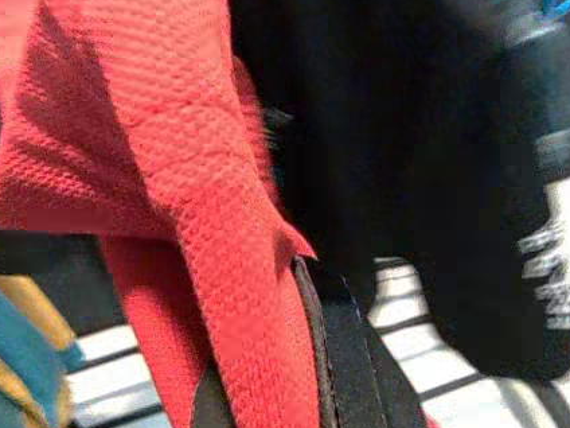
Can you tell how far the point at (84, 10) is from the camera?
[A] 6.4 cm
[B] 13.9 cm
A
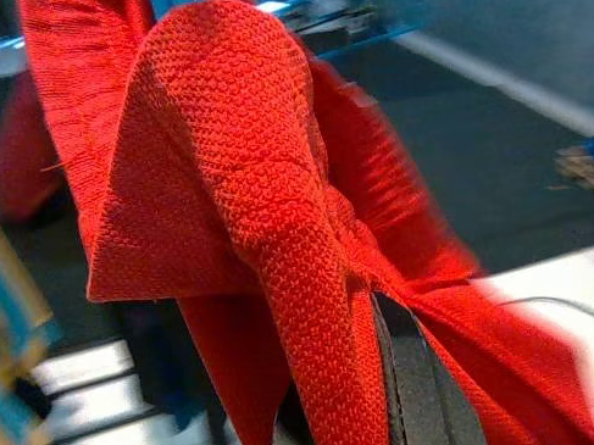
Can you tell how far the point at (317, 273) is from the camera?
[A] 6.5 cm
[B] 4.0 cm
A
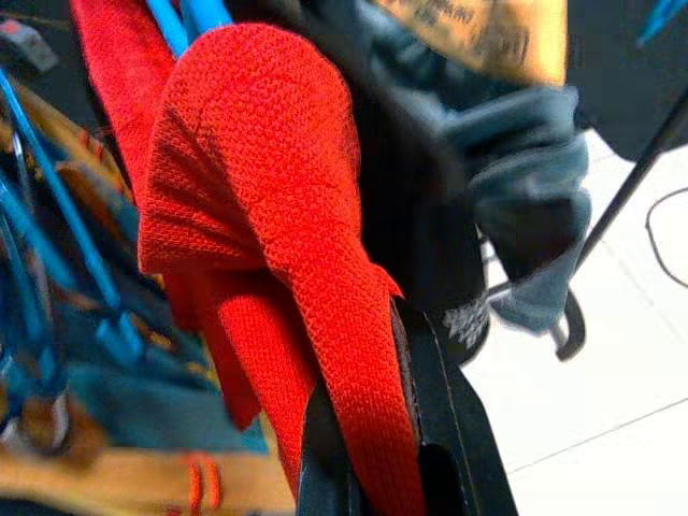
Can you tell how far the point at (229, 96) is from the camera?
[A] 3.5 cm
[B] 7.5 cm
B
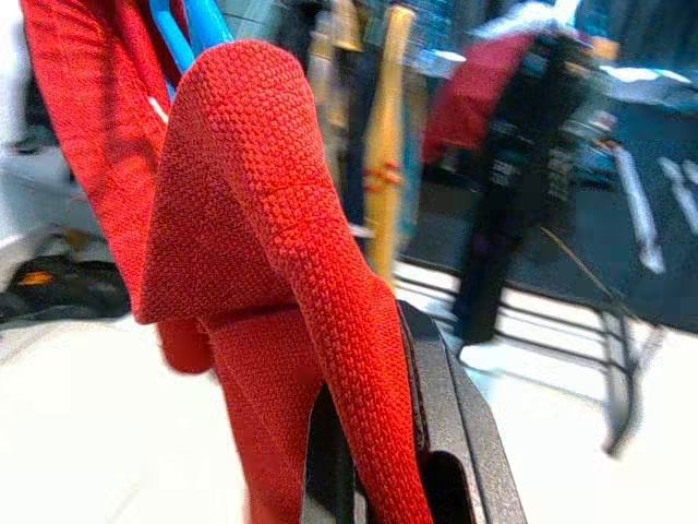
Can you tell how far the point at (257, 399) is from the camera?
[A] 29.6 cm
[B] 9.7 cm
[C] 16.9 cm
B
